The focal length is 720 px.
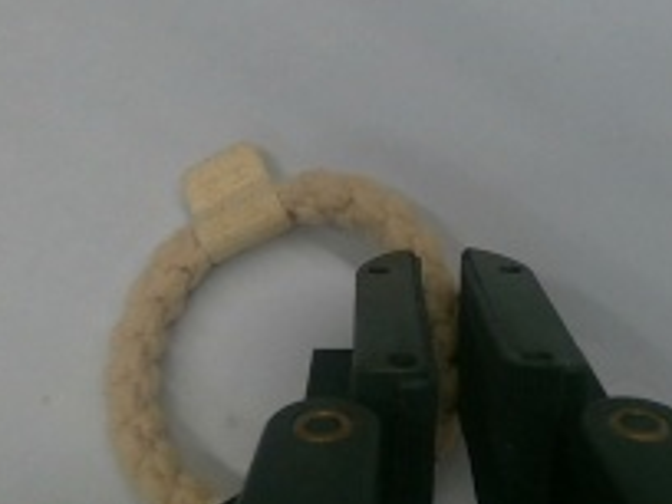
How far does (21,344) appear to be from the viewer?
0.115 m

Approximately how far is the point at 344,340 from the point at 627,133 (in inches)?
2.41

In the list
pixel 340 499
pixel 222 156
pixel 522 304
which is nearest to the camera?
pixel 340 499

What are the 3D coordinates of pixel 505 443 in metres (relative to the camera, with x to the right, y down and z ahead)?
(0.017, 0.019, 0.071)

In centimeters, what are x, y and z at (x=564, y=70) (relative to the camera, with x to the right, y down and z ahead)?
(4.1, -3.2, 12.6)

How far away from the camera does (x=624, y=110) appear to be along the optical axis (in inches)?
4.91

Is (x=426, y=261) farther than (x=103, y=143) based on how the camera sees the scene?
No

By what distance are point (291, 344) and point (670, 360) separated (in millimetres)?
62

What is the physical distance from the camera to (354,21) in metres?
0.128

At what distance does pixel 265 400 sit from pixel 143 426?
24mm

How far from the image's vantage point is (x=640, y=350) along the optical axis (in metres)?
0.115

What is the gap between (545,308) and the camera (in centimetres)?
8.0

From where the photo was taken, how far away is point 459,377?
8.9 cm

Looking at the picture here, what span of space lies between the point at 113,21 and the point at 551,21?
7.8 centimetres

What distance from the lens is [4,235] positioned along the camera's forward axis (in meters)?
0.119

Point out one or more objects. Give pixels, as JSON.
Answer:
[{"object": "rope ring", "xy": [275, 321]}]

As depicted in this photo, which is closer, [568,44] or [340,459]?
[340,459]

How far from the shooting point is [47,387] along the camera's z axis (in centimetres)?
11.4
